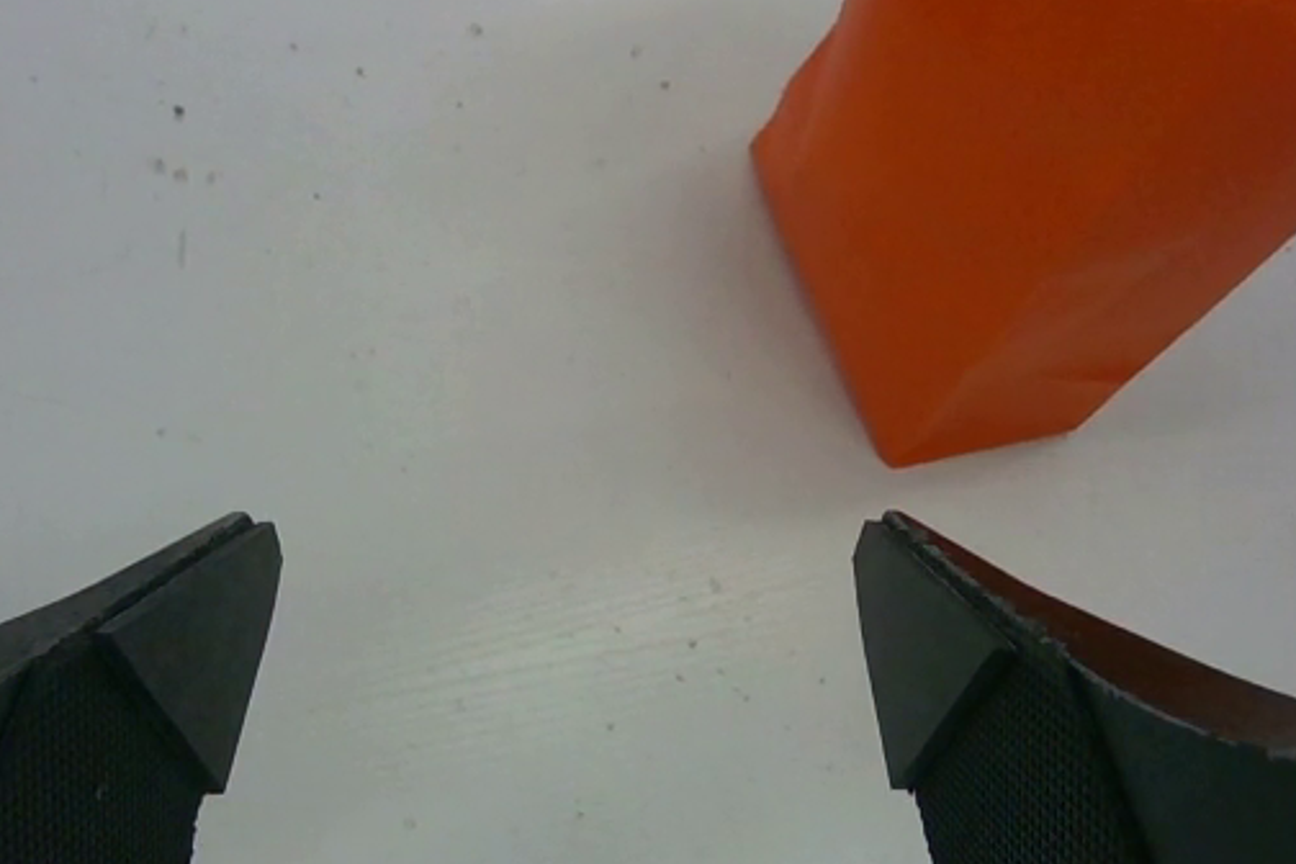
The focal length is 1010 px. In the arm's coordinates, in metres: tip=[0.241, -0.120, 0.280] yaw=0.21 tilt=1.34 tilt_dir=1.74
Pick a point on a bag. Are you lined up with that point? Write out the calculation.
Bag: pixel (1047, 140)
Going straight down, the gripper lands at: (438, 816)
Error right in the image ≈ 0.168 m
Error up in the image ≈ 0.187 m
Image right, in the arm's axes = (cos(yaw), sin(yaw)) = (cos(0.21), sin(0.21)) = (0.978, 0.208)
Image up, in the arm's axes = (-sin(yaw), cos(yaw)) = (-0.208, 0.978)
Move = error right · image right + error up · image up = 0.168 · (0.978, 0.208) + 0.187 · (-0.208, 0.978) = (0.125, 0.218) m
New position = tip + move = (0.241, -0.120) + (0.125, 0.218) = (0.366, 0.098) m
Length of the move = √(0.125² + 0.218²) = 0.251 m
Lined up (within 0.02 m)? 0.251 ≥ 0.02, so no
